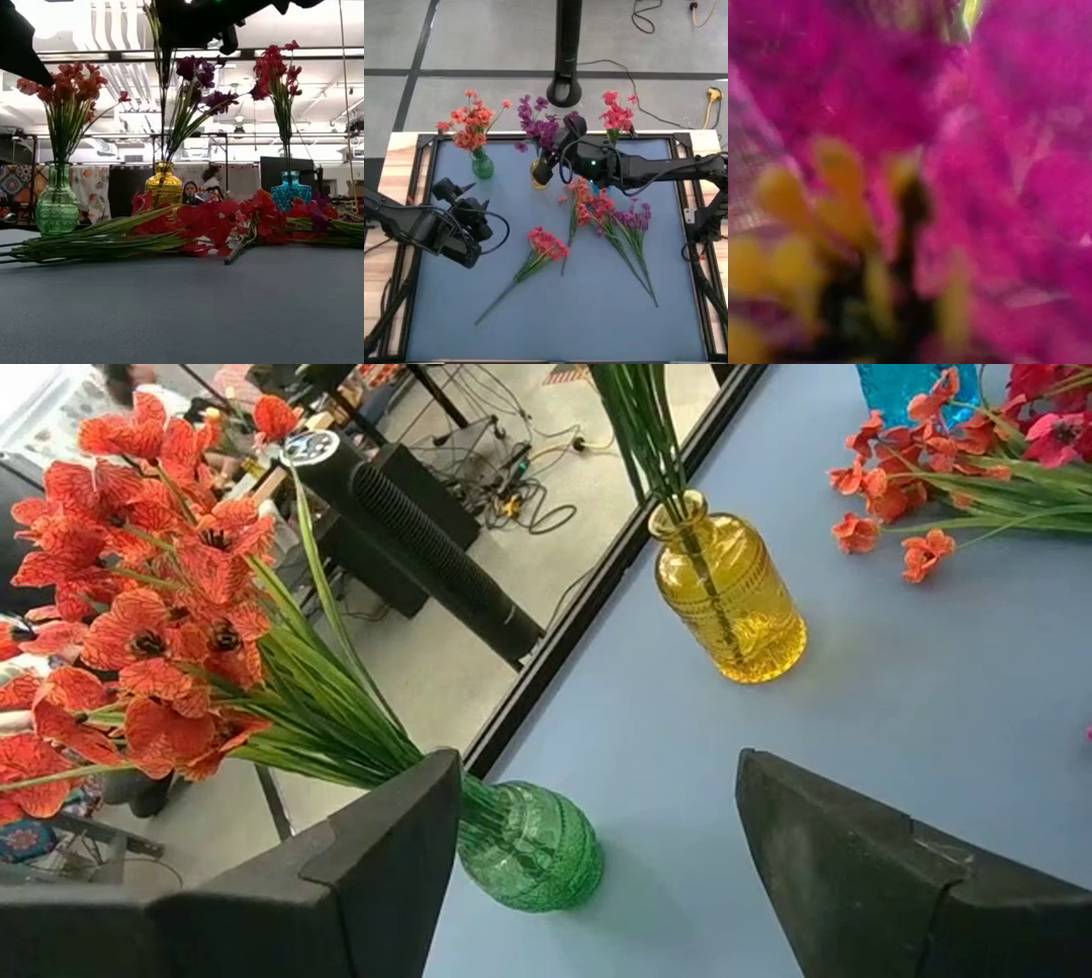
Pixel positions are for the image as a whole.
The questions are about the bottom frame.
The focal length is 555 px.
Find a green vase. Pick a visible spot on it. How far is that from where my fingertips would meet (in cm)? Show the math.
Where the fingertips would meet: pixel (602, 772), depth ≈ 11.0 cm
Green vase: pixel (533, 850), depth ≈ 30.6 cm
Ahead = object depth − fingertip depth = 30.6 − 11.0 = 19.6 cm
Right of the fingertips ≈ -2.0 cm
Down from the fingertips ≈ 7.8 cm
Total distance = √(ahead² + right² + down²) = √(19.6² + (-2.0)² + 7.8²) = 21.2 cm
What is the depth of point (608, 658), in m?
0.457
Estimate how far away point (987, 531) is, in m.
0.318
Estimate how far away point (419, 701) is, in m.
2.242
